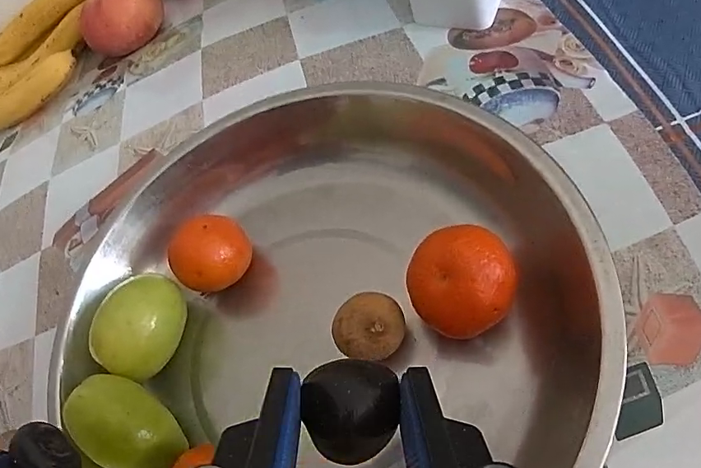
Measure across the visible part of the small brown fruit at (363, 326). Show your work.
True span ≈ 2.6 cm
Endpoints: (331, 326), (405, 326)
Span in the image = 405 - 331 = 74 px
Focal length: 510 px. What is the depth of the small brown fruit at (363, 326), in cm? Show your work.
Distance from the camera = focal length · true span / span in the image = 510 · 2.6 / 74 = 17.9 cm
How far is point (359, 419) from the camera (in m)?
0.114
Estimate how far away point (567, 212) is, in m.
0.162
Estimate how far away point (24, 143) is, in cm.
36.3
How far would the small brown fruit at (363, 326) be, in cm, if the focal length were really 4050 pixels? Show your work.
Distance from the camera = focal length · true span / span in the image = 4050 · 2.6 / 74 = 142.3 cm
